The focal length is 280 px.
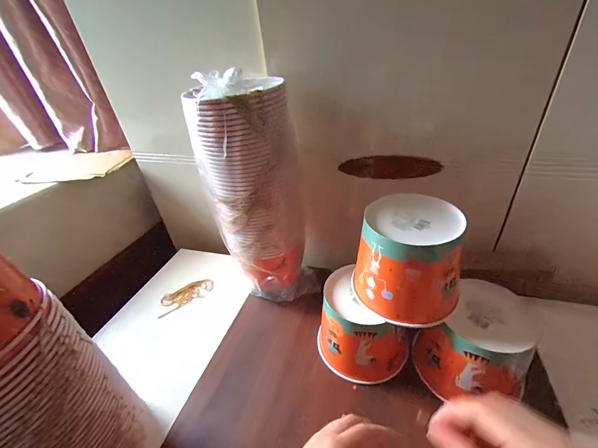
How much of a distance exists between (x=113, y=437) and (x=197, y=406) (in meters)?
0.12

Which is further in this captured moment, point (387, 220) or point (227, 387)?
point (227, 387)

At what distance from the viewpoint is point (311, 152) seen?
1.825 feet

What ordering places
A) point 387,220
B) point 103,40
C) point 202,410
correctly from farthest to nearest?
point 103,40 > point 202,410 > point 387,220

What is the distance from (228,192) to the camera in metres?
0.49

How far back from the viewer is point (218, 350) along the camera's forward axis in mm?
550

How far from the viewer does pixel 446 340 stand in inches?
16.47

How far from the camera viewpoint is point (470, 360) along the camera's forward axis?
0.39 metres

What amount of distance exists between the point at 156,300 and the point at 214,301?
136mm

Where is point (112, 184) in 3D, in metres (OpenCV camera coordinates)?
(-0.567, -0.120, 0.853)

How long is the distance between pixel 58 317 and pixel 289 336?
1.231 ft

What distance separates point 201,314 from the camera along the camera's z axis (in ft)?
2.25

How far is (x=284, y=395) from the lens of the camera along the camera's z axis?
473mm

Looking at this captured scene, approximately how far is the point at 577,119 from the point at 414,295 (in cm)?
73.6

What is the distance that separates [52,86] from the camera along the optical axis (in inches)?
41.80

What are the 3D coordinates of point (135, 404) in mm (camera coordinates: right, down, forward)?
(-250, 277, 429)

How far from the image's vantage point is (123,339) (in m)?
0.61

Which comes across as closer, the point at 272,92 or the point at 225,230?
the point at 272,92

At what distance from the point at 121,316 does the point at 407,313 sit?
62.5 centimetres

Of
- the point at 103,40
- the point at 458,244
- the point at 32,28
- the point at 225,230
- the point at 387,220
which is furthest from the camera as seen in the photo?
the point at 32,28

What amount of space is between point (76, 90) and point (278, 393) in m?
1.41

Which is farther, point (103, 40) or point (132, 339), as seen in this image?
point (103, 40)

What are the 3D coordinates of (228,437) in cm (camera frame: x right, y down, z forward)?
(-10.9, 33.1, 43.4)
